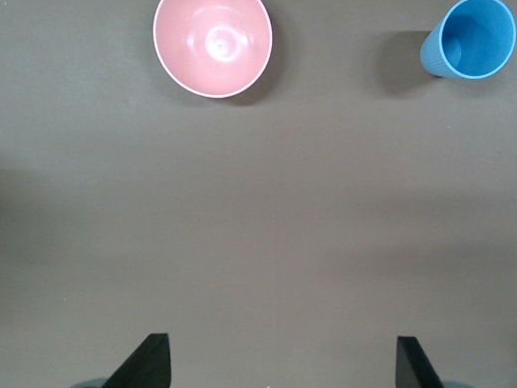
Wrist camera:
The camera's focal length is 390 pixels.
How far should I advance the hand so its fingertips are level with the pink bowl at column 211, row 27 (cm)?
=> 33.4 centimetres
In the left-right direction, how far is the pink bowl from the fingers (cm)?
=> Left by 10.9 centimetres
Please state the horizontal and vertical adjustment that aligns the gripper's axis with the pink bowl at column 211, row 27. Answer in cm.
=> Left by 10.9 centimetres, then up by 23.8 centimetres
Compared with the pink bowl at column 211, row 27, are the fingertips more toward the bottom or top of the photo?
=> Bottom
